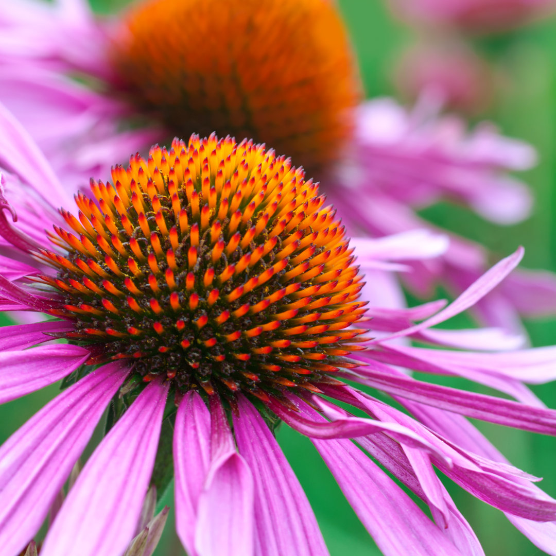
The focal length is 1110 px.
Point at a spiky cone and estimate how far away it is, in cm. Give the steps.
Pixel: (210, 272)
Opposite edges: (52, 234), (363, 310)
Apparent size = √((363 - 52)² + (310 - 234)²) = 320 px
Actual size ≈ 3.8 cm
Depth = focal length · actual size / apparent size = 1110 · 3.8 / 320 = 13.2 cm
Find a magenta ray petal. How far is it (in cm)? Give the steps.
Pixel: (351, 426)
Opposite edges: (271, 408), (449, 459)
Apparent size = √((449 - 271)² + (459 - 408)²) = 185 px
Actual size ≈ 1.9 cm
Depth = focal length · actual size / apparent size = 1110 · 1.9 / 185 = 11.4 cm
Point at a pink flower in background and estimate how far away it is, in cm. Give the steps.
Pixel: (446, 75)
Opposite edges: (397, 62), (493, 88)
Apparent size = √((493 - 397)² + (88 - 62)²) = 99 px
Actual size ≈ 3.1 cm
Depth = focal length · actual size / apparent size = 1110 · 3.1 / 99 = 34.8 cm
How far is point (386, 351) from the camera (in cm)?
14.2
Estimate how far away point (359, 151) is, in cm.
22.8
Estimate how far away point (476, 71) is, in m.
0.343
